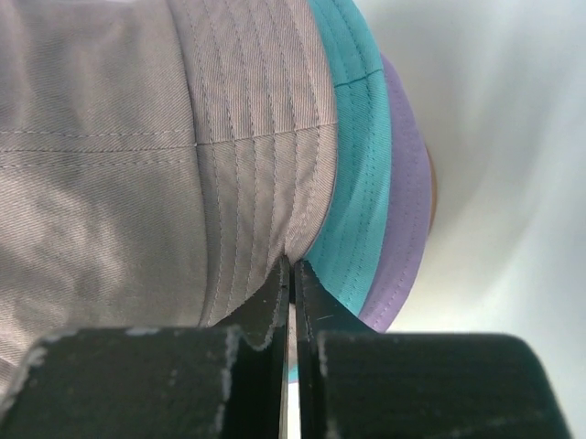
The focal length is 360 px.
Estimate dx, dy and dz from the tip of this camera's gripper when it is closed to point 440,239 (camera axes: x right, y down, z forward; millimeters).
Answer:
(105, -1, 101)

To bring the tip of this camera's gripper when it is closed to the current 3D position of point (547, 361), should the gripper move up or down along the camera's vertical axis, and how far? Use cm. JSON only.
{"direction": "down", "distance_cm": 6.9}

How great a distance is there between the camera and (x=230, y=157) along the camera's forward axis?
4.93 inches

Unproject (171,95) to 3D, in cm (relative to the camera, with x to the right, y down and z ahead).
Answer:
(-4.0, -4.0, 11.8)

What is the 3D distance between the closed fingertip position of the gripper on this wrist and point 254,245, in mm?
20

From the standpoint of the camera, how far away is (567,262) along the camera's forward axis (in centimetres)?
19.8

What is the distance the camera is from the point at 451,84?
0.244 meters

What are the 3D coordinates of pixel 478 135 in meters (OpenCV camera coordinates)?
(0.121, -0.053, 0.231)

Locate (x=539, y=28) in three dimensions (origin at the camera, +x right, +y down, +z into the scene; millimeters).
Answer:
(144, -109, 207)

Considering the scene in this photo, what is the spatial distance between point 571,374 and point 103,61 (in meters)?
0.274

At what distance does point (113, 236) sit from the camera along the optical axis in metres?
0.115

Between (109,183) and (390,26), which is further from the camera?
(390,26)

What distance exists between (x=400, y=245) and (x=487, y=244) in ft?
0.341

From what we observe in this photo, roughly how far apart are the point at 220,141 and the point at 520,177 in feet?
0.612

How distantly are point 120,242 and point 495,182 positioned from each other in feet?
0.707

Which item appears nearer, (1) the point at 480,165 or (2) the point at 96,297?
(2) the point at 96,297

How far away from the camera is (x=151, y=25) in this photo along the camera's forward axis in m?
0.120

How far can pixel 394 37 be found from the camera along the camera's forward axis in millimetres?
277

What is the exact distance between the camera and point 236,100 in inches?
4.85

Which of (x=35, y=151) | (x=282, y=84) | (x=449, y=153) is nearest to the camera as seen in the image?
(x=35, y=151)

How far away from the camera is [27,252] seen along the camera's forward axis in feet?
0.348

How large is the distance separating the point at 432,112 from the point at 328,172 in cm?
16.2

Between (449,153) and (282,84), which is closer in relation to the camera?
(282,84)

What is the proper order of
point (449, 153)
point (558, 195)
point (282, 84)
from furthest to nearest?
point (449, 153), point (558, 195), point (282, 84)

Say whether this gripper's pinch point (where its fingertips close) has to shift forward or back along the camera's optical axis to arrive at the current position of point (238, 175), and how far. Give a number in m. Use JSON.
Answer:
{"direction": "back", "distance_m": 0.022}

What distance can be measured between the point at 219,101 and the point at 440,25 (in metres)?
0.204

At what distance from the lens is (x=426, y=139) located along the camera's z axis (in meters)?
0.257
